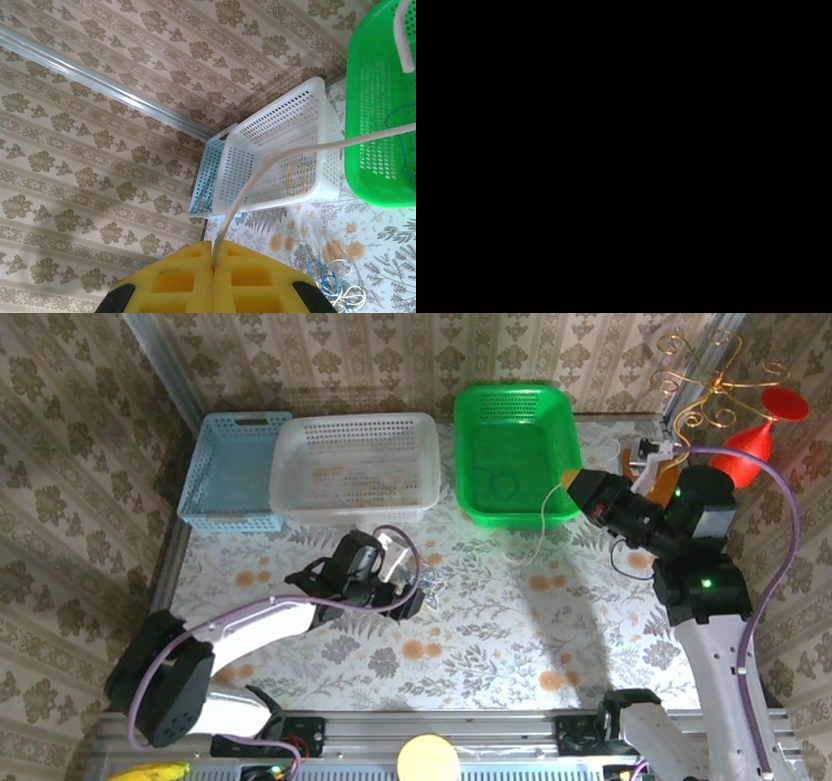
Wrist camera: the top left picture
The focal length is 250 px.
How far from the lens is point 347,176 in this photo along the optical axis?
1.216 ft

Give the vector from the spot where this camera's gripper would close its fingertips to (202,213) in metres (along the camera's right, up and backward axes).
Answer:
(-0.024, -0.136, -0.680)

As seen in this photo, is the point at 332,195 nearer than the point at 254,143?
Yes

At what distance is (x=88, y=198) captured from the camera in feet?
2.625

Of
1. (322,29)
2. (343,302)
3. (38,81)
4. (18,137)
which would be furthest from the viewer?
(38,81)

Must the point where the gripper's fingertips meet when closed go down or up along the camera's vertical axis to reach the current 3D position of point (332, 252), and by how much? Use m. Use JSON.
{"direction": "down", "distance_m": 0.135}

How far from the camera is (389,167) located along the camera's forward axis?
0.390 m

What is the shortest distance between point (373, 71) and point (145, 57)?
0.587 m

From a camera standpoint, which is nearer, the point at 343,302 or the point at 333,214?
the point at 343,302

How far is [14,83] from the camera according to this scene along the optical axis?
776 millimetres

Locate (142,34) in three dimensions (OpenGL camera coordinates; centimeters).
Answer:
(-17.9, 32.5, -67.2)

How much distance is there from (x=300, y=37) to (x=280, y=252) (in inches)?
19.00

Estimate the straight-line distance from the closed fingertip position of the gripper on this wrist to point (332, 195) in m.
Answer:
0.432

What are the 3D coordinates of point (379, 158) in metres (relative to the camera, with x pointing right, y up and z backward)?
(0.264, -0.004, -0.390)

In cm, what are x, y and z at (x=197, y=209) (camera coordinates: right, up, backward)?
(-4.1, -18.2, -87.3)

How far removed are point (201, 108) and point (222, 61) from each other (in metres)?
0.255

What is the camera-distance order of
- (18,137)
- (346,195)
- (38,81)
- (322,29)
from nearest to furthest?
(346,195)
(322,29)
(18,137)
(38,81)

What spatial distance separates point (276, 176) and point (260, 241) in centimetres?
16.5

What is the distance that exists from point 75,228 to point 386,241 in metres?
0.780

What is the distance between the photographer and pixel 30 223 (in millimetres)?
711

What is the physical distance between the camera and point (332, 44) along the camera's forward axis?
0.566 m

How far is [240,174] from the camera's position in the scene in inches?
28.86

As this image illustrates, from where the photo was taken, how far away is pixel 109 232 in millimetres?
805

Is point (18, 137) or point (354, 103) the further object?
point (18, 137)

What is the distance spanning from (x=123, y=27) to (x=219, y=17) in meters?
0.267

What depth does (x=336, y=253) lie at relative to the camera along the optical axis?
44.1 cm

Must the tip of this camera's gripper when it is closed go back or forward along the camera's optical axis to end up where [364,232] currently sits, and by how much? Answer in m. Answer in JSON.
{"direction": "forward", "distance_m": 0.320}
